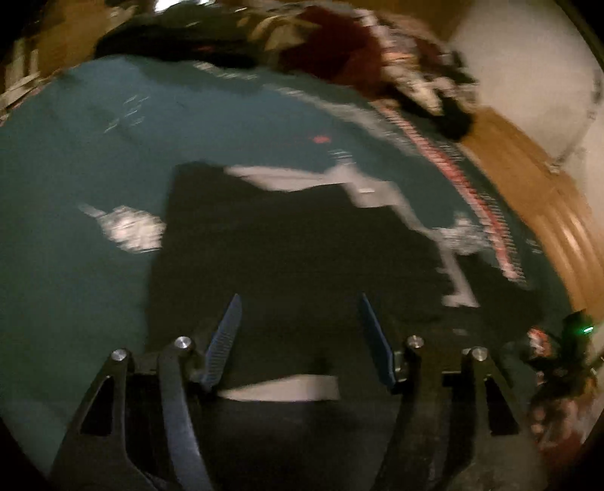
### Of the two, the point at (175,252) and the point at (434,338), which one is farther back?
Probably the point at (434,338).

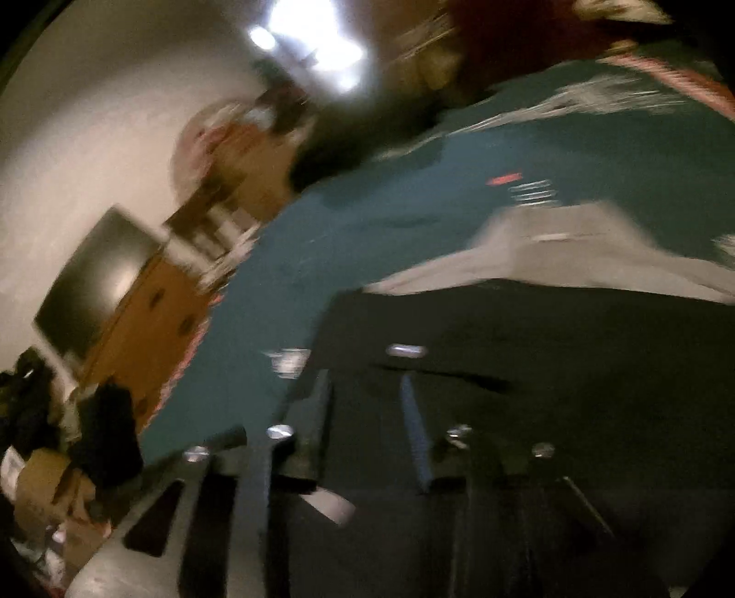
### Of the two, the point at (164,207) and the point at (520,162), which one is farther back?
Probably the point at (164,207).

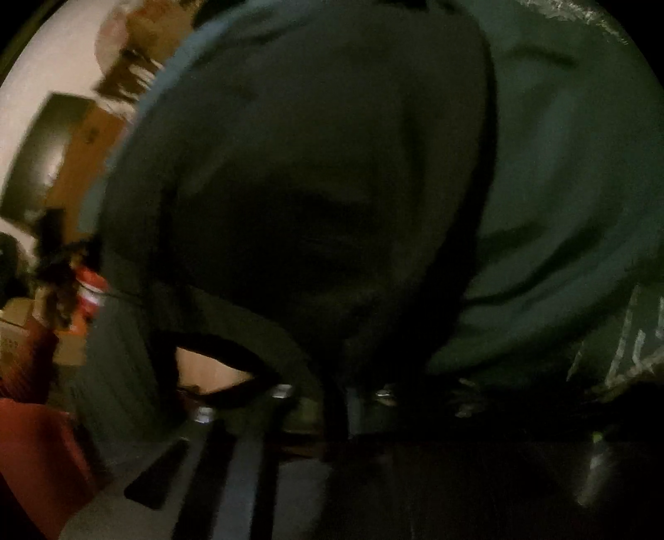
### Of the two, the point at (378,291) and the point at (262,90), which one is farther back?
Probably the point at (262,90).

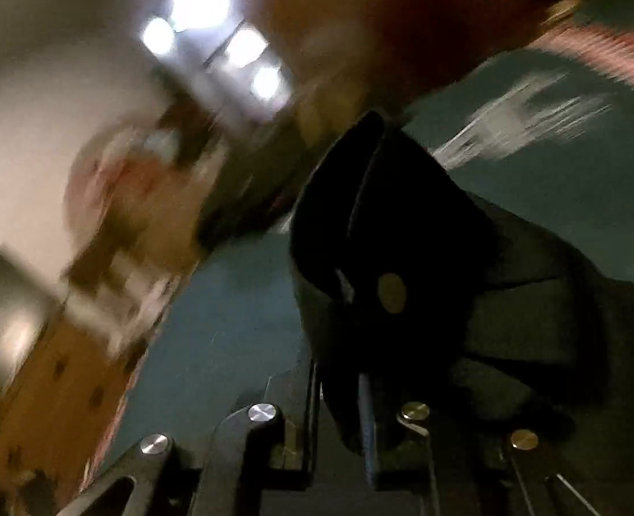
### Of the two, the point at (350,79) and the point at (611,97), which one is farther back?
Probably the point at (350,79).

